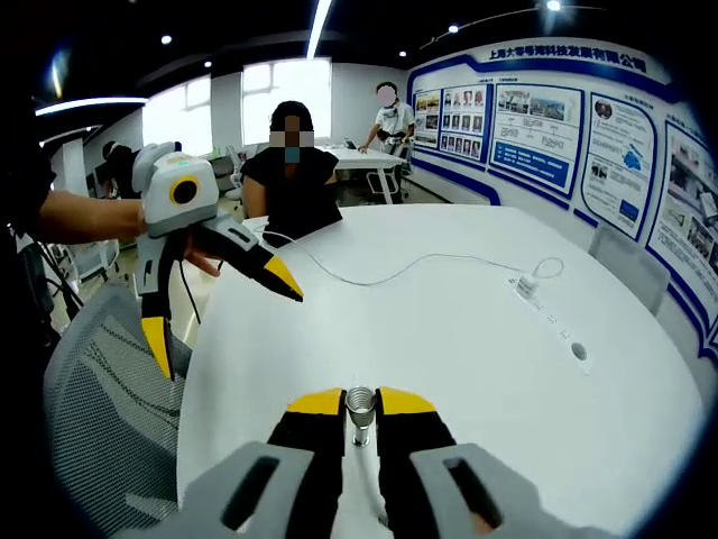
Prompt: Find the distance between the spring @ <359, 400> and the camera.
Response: About 112 mm.

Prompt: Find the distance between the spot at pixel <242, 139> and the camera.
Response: About 3396 mm.

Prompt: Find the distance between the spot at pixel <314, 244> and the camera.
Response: About 537 mm.

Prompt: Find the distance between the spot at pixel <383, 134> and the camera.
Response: About 2449 mm.

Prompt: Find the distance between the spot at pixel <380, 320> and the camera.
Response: About 343 mm.

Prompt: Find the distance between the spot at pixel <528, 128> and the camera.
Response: About 1559 mm.

